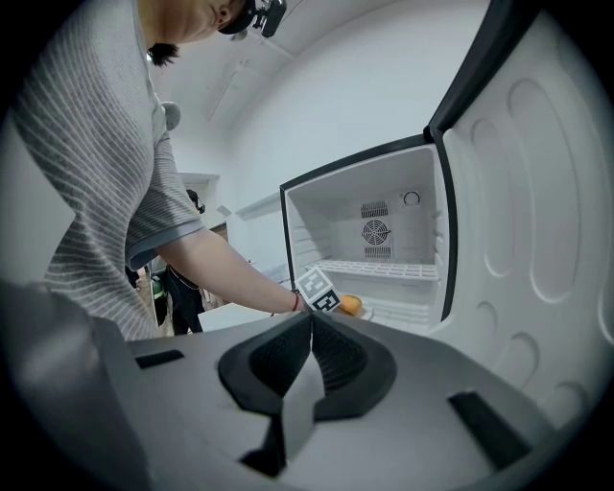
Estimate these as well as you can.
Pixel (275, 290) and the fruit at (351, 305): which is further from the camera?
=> fruit at (351, 305)
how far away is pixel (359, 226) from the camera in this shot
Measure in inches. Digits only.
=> 19.3
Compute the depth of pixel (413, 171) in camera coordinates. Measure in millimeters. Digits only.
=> 254
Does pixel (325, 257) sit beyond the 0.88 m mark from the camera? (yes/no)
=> No
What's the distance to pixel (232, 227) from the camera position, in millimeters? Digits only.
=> 2025
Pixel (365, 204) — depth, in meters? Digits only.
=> 0.468
